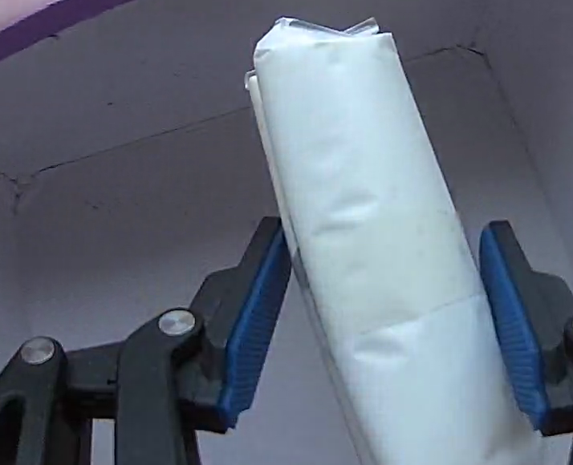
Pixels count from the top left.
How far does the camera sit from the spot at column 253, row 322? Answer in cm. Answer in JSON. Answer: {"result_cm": 9.2}
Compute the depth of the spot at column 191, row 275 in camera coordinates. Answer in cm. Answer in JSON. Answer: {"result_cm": 25.3}
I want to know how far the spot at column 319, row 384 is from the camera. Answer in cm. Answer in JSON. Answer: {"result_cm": 23.2}
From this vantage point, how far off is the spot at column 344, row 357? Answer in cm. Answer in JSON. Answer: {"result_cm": 10.0}
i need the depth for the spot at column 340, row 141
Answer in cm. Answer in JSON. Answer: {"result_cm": 10.2}
